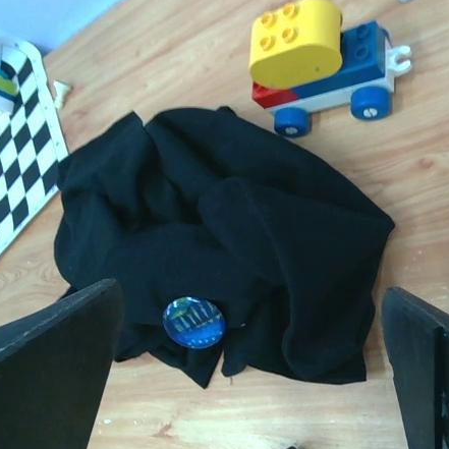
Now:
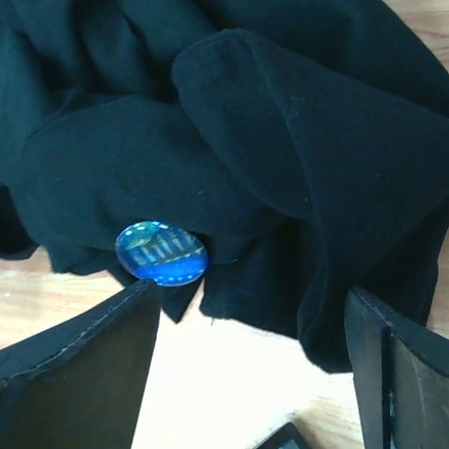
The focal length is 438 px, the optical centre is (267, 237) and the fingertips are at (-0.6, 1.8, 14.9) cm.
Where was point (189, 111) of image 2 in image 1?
[209, 225]
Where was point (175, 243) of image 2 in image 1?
[203, 312]
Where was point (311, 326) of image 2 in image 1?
[295, 354]
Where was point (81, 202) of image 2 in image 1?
[141, 291]
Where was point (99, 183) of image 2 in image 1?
[153, 276]
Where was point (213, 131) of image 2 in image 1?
[223, 235]
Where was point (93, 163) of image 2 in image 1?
[149, 263]
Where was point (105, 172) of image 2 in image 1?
[157, 268]
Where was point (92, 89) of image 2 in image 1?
[147, 222]
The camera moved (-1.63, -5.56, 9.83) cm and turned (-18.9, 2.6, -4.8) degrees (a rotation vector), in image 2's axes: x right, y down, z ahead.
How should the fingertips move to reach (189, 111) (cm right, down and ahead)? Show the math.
Match in image 1: (209, 225)
Lens distortion: small
With the camera's turn undone = (209, 225) rotated by (18.9, -2.6, 4.8) degrees = (191, 67)
Shift in y = 67 − 111 = -44 px
Pixels from centre = 67 − 237 = -170 px
Depth = (focal length × move down − pixels from centre × move ahead) ÷ shift = (438 × (-5.56) − (-170) × 9.83) ÷ (-44) = (-2435.28 − (-1671.1)) ÷ (-44) = -764.18 ÷ (-44) = 17.4 cm
Right of the camera = (x − centre x) × depth ÷ focal length = (189 − 267) × 17.4 ÷ 438 = -3.1 cm
Down from the camera = (y − centre y) × depth ÷ focal length = (111 − 237) × 17.4 ÷ 438 = -5.0 cm
From the fingertips = (right, down, depth) − fingertips = (-3.1, -5.0, 17.4) − (-0.6, 1.8, 14.9) = (-2.5, -6.8, 2.5) cm
If I closed now, would that point be between the fingertips? no
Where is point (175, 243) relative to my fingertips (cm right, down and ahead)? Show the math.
Match in image 1: (203, 312)
Lens distortion: small
With the camera's turn undone = (203, 312) rotated by (18.9, -2.6, 4.8) degrees = (182, 160)
Shift in y = 160 − 243 = -83 px
Pixels from centre = 160 − 237 = -77 px
Depth = (focal length × move down − pixels from centre × move ahead) ÷ shift = (438 × (-5.56) − (-77) × 9.83) ÷ (-83) = (-2435.28 − (-756.91)) ÷ (-83) = -1678.37 ÷ (-83) = 20.2 cm
Right of the camera = (x − centre x) × depth ÷ focal length = (175 − 267) × 20.2 ÷ 438 = -4.2 cm
Down from the camera = (y − centre y) × depth ÷ focal length = (243 − 237) × 20.2 ÷ 438 = 0.3 cm
From the fingertips = (right, down, depth) − fingertips = (-4.2, 0.3, 20.2) − (-0.6, 1.8, 14.9) = (-3.6, -1.5, 5.3) cm
If I closed now, would that point be between the fingertips? no
